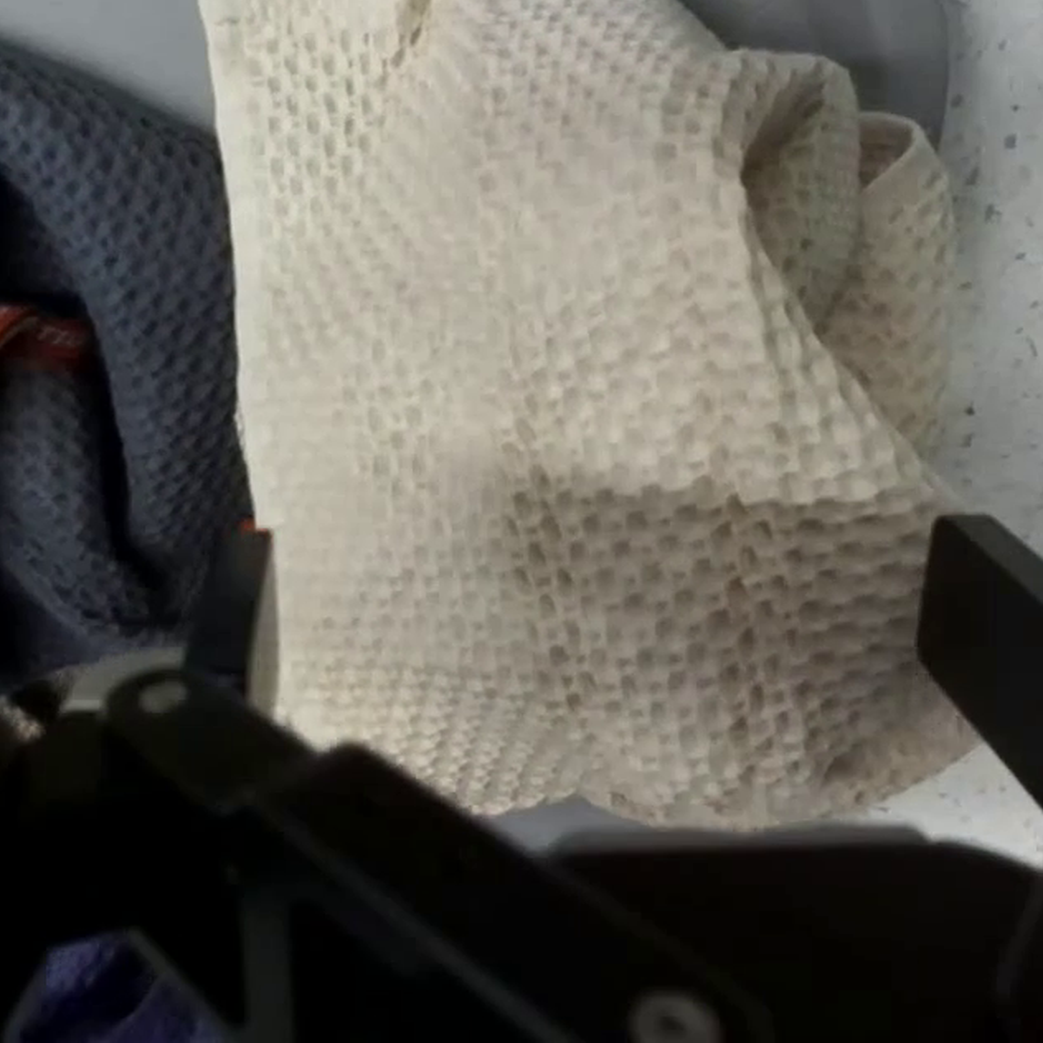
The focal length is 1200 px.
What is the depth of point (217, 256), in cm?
24.9
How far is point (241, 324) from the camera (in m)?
0.25
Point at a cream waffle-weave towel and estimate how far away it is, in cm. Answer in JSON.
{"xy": [594, 240], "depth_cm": 18.2}
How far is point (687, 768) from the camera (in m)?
0.19
